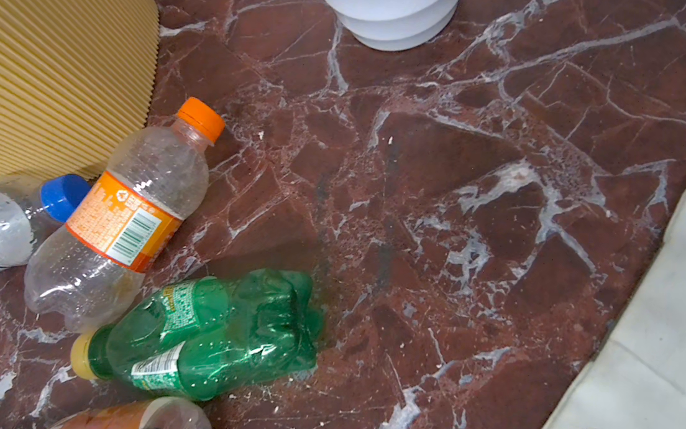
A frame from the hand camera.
[request] How far away from the viewer does point <222, 400> sit? Tell me briefly.
[reply] Roughly 26.8 centimetres from the viewpoint.
[request] What's the distance to point <156, 11> from the camera position? Tell me briefly.
[reply] Somewhere near 40.1 centimetres.
[request] Using depth, how far is point <491, 419> from point <26, 53>? Answer in a sentence.
[reply] That's roughly 33.9 centimetres.
[request] Give me the depth of point <255, 214>. Answer in a sentence.
[reply] I'd say 30.5 centimetres.
[request] Find the distance between point <339, 268> and the camera. Tell me briefly.
[reply] Looks like 27.3 centimetres.
[request] I wonder if point <491, 419> is further away from the camera than point <26, 53>.
[reply] no
[request] Need depth of point <425, 231> from the camera. Answer in a sentence.
[reply] I'd say 26.5 centimetres.
[request] What's the distance between point <425, 231> and point <156, 11>? Tell me briefly.
[reply] Close to 32.3 centimetres.
